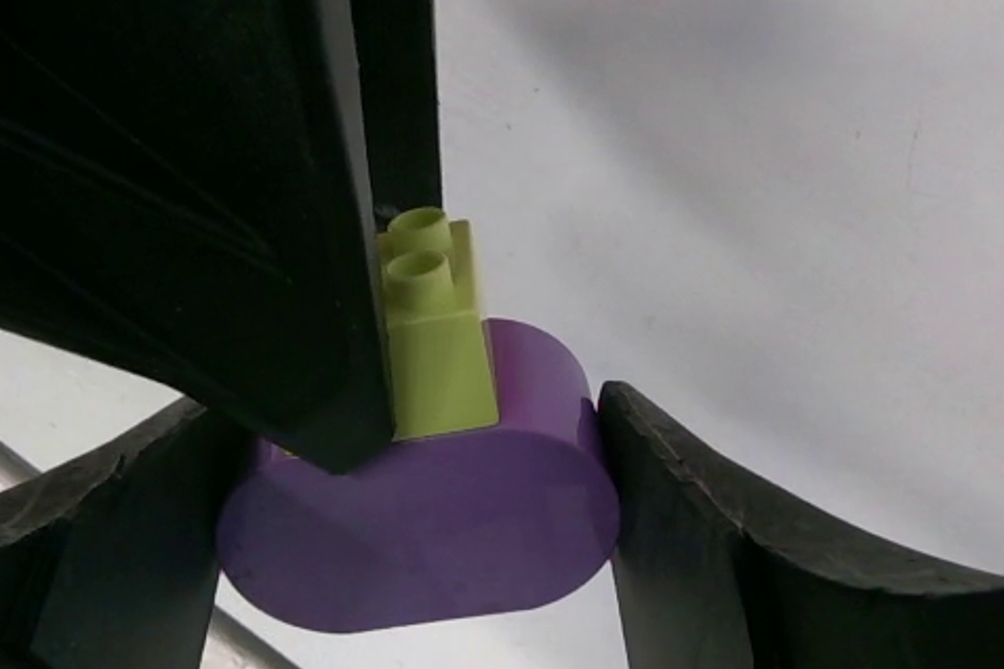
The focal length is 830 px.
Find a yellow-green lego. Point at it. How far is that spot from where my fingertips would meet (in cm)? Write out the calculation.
Where the fingertips would meet: pixel (420, 397), depth: about 14.9 cm
Yellow-green lego: pixel (436, 331), depth: about 11.3 cm
Forward = object depth - fingertip depth = 11.3 - 14.9 = -3.6 cm
Right of the fingertips: about 0.3 cm
Down from the fingertips: about -1.3 cm
Straight-line distance = sqrt(forward^2 + right^2 + down^2) = sqrt((-3.6)^2 + 0.3^2 + (-1.3)^2) = 3.8 cm
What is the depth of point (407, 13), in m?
0.14
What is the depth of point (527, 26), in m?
0.28
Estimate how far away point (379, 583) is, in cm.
13.2
